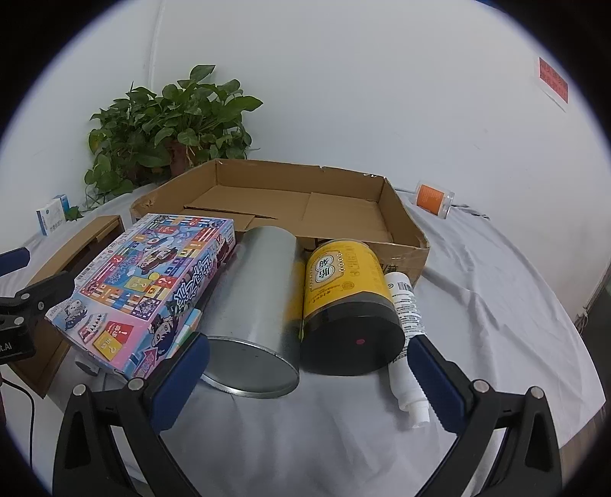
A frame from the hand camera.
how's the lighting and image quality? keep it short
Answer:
evenly lit, fairly clear, dark fisheye corners
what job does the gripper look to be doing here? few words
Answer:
probably picking up or sorting packaged items
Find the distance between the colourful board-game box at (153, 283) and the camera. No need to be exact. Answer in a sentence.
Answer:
From where the picture was taken, the colourful board-game box at (153, 283) is about 15 centimeters away.
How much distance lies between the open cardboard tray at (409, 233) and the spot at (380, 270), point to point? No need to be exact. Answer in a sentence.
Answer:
The distance of the open cardboard tray at (409, 233) from the spot at (380, 270) is about 14 centimeters.
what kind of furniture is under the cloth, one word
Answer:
table
